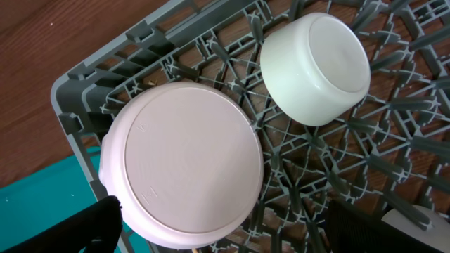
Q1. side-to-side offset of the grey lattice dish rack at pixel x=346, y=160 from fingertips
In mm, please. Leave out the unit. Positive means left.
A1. -162

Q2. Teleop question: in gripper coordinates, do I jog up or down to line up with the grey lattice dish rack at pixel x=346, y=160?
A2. down

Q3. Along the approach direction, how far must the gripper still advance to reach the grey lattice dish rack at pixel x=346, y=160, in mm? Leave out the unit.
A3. 184

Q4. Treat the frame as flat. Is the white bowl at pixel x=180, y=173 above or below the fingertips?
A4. above

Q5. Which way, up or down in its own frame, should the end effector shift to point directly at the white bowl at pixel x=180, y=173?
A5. down

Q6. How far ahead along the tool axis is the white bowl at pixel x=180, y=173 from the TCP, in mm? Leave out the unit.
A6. 112

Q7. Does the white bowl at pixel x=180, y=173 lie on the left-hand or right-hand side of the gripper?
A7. left

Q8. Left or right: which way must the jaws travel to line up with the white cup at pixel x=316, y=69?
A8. right

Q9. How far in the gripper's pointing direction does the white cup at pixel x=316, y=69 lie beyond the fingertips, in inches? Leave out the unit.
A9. 5.1

